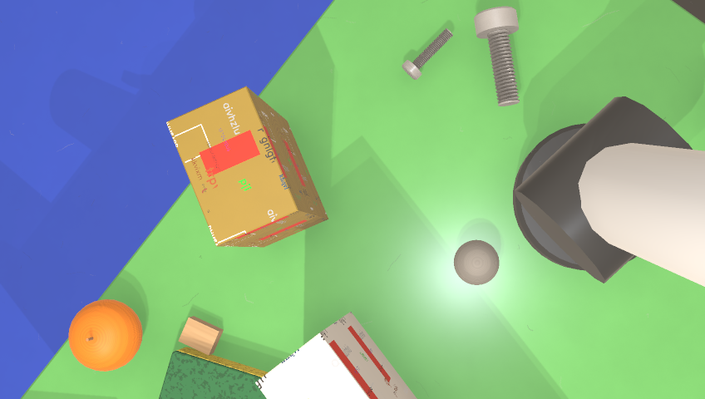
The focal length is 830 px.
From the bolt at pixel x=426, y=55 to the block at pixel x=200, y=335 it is 328 millimetres.
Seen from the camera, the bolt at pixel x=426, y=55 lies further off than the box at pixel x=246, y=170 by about 145 millimetres.
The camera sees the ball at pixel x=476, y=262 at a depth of 709 millimetres.
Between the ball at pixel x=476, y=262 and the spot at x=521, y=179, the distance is 81 millimetres.
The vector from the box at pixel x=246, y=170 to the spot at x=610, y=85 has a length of 351 millimetres.
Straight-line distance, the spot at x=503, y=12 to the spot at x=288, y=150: 225 millimetres.
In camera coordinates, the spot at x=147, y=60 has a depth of 1578 millimetres.
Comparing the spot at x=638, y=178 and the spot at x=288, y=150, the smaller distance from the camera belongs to the spot at x=638, y=178.
